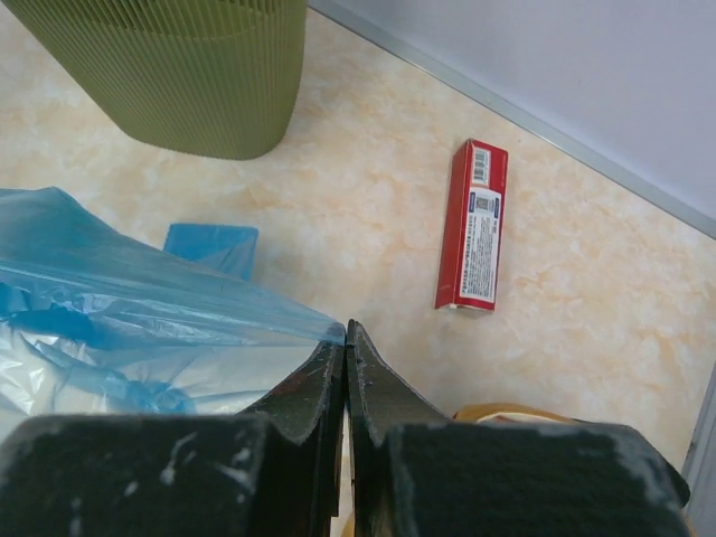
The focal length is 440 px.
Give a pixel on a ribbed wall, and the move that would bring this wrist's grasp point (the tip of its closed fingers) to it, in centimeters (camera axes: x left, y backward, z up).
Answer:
(179, 67), offset (12.7, -17.0, 17.0)

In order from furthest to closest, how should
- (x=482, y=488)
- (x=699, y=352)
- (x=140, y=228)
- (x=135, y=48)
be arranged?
(x=699, y=352) → (x=140, y=228) → (x=135, y=48) → (x=482, y=488)

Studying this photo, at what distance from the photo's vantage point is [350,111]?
1.688 feet

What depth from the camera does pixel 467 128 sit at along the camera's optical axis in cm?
52.8

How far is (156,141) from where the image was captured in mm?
463

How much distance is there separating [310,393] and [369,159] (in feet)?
1.459

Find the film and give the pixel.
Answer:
[123, 324]

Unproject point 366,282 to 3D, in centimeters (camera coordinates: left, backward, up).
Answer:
(-0.9, -47.0, -1.1)

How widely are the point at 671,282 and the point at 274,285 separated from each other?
463 mm

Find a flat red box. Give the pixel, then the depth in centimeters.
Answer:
(474, 224), 44.7 centimeters

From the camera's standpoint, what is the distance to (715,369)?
0.498 meters

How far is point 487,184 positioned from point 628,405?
0.287 meters

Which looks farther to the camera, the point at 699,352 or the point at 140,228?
the point at 699,352

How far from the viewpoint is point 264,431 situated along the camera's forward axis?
3.3 centimetres

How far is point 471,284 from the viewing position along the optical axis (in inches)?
16.86

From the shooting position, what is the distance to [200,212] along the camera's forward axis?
46.5cm

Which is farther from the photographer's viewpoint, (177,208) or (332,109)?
(332,109)

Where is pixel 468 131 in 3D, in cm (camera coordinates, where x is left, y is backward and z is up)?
(-13.3, -52.8, 17.0)

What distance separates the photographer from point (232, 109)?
0.382 metres

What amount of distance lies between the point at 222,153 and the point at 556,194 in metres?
0.389
